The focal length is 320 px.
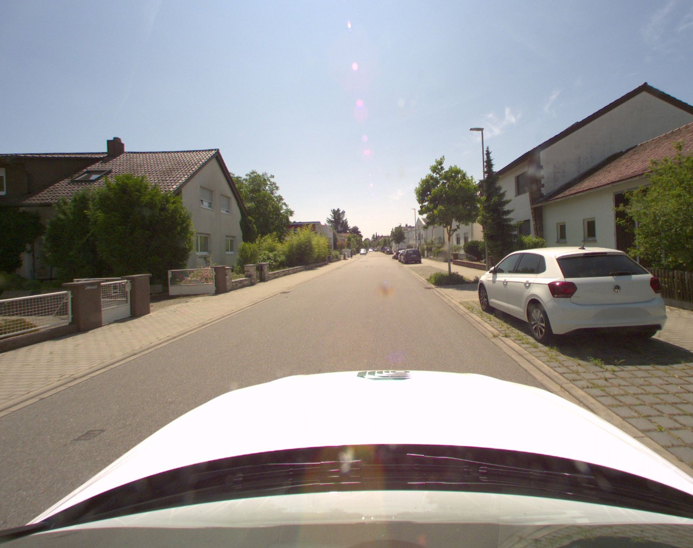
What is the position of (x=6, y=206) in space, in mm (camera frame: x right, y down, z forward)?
(-15392, -3114, 16259)

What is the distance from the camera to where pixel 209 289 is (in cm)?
1314

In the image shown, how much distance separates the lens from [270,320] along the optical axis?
7.68 m

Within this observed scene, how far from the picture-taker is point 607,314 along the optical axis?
4.11 m

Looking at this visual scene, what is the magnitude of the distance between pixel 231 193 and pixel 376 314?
2055 centimetres

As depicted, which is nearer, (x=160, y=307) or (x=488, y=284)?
(x=488, y=284)

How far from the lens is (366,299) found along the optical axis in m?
9.69

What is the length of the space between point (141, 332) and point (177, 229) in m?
8.07

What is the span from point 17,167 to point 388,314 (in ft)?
65.8

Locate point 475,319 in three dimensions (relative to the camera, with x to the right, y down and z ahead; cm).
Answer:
(270, 94, 655)

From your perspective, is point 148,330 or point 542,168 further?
point 542,168

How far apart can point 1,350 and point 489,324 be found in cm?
844

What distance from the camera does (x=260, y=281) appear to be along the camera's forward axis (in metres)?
17.9

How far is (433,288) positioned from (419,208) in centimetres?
391

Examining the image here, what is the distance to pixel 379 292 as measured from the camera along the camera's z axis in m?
11.0

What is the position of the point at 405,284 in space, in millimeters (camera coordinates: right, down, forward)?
(2458, 431, 13142)

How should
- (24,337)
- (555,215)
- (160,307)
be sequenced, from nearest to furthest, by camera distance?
(24,337), (160,307), (555,215)

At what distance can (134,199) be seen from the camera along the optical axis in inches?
526

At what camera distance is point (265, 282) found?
57.7ft

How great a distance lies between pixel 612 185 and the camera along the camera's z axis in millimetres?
11265

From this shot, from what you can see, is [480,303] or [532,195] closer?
[480,303]

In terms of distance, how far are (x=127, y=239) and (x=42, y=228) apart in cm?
723

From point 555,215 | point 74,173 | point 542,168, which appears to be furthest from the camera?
point 74,173
